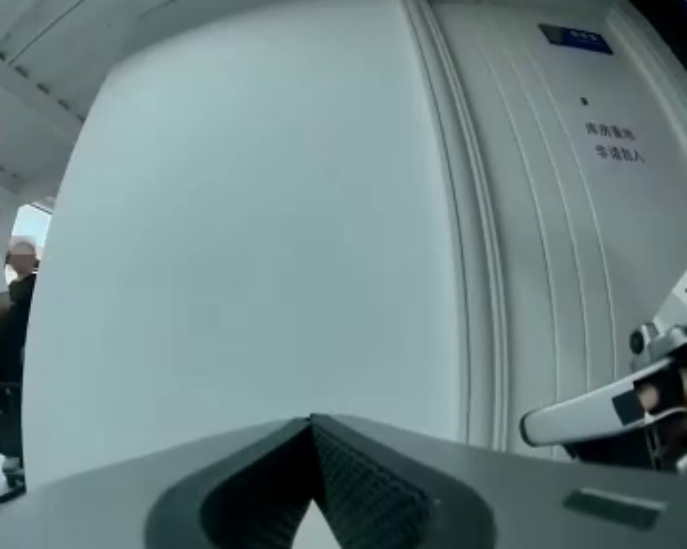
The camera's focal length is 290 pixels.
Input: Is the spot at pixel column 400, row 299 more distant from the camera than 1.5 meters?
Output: no
